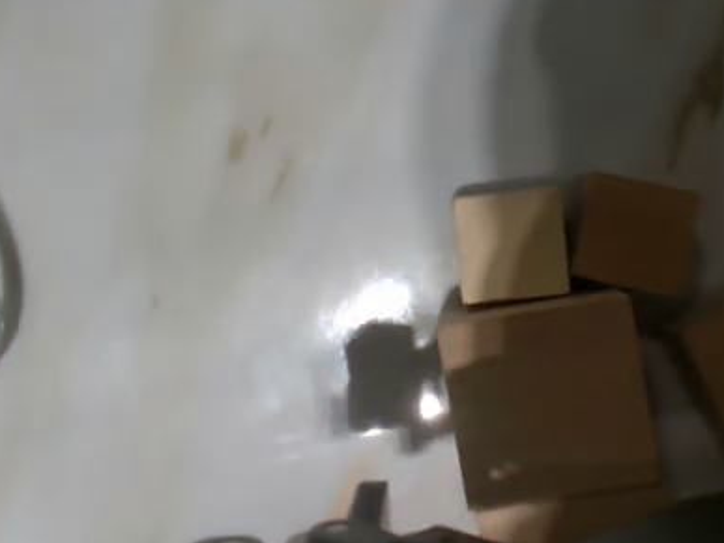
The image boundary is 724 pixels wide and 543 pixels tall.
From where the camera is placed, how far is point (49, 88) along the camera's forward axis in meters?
0.272

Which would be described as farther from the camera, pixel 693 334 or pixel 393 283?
pixel 393 283

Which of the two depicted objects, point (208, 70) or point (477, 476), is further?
point (208, 70)

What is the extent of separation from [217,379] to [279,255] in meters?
0.044

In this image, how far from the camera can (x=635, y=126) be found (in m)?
0.253

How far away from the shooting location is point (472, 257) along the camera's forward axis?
0.757 ft

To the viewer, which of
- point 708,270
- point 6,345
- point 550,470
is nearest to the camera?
point 550,470

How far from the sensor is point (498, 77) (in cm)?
25.7

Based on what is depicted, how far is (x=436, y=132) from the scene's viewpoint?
260 mm

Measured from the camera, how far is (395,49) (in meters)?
0.261

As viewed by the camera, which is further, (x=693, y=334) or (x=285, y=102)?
(x=285, y=102)

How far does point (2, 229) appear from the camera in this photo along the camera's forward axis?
0.901 feet

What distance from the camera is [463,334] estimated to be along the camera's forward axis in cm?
21.3

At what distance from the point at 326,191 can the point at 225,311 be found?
0.161 feet

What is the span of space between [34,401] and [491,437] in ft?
0.491

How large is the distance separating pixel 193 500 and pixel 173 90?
128mm

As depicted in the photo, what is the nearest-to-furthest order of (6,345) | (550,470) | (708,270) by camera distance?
(550,470), (708,270), (6,345)

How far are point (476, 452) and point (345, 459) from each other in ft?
0.210

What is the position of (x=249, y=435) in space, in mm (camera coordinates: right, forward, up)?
(-35, 268, -52)

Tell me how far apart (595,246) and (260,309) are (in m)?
0.105

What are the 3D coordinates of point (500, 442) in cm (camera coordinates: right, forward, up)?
(3.5, 21.2, -4.4)

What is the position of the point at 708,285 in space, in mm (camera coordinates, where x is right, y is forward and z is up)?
(105, 252, -4)

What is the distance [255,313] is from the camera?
267 mm
